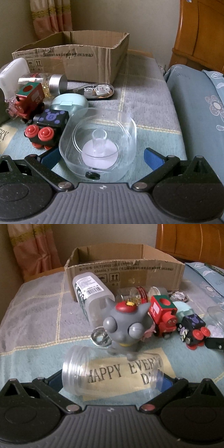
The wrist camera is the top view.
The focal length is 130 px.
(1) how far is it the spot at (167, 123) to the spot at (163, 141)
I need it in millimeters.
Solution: 37 mm
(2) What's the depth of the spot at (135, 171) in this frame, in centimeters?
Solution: 13.7 cm
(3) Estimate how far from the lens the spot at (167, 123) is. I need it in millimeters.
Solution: 194 mm
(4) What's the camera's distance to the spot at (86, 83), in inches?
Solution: 10.0 in
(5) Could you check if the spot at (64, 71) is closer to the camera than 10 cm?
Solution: no
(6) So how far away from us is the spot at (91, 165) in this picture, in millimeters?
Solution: 139 mm
